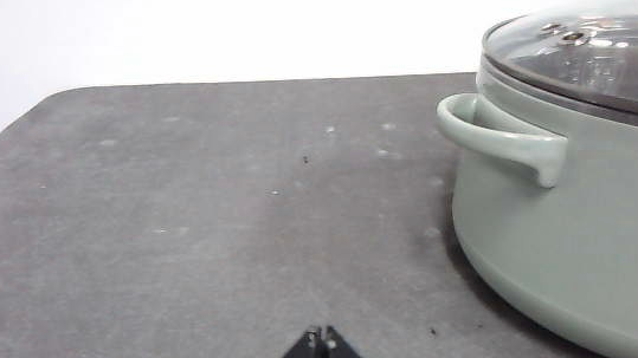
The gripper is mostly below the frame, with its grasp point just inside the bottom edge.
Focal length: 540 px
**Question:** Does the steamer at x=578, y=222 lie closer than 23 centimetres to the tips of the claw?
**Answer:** Yes

